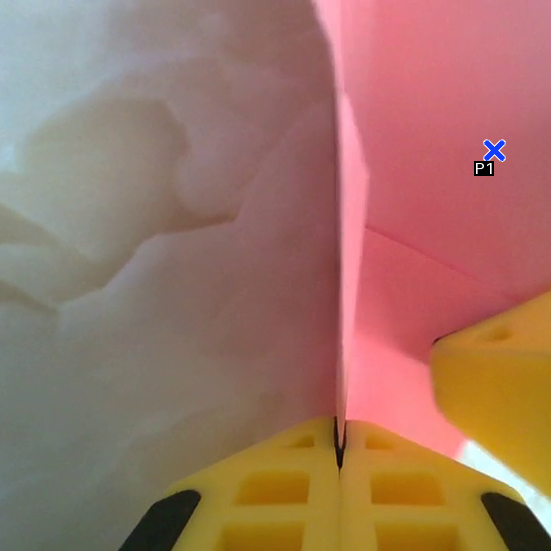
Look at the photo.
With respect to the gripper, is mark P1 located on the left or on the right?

right

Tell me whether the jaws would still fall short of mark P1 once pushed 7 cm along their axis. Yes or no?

No

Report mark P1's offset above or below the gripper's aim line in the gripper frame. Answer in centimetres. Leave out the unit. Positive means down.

-5.4

